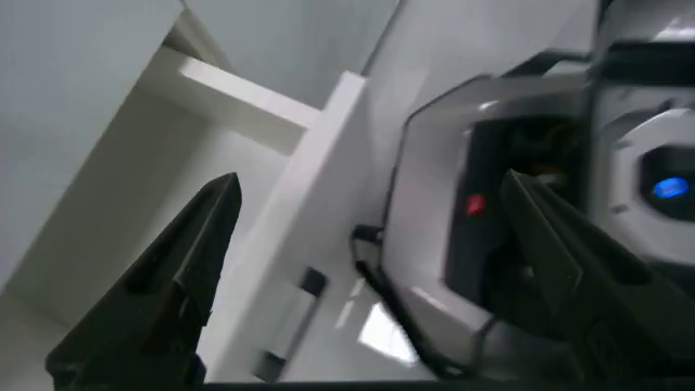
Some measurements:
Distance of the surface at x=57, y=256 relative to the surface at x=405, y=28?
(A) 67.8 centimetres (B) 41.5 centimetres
A
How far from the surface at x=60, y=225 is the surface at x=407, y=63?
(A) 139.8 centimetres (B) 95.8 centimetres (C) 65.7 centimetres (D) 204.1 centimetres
C
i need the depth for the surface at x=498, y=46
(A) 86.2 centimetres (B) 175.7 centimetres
A
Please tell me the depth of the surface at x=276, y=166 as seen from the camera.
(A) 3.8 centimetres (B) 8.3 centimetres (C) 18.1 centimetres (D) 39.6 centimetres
D
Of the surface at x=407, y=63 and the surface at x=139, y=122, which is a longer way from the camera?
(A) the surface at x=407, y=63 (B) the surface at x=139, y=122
A
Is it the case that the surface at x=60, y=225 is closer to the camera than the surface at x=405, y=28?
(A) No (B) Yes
B
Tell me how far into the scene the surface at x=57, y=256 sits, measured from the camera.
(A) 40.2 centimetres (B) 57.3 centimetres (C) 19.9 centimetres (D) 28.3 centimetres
A
